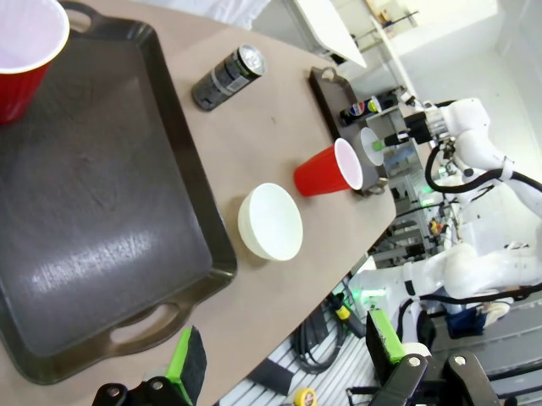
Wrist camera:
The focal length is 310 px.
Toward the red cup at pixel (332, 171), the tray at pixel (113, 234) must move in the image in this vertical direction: up.
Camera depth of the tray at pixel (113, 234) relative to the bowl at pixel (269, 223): closer.
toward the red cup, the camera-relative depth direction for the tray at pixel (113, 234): farther
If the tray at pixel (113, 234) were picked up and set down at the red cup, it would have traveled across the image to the right.
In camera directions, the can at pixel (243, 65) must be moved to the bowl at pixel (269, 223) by 0.03 m right, 0.21 m down and 0.06 m forward.
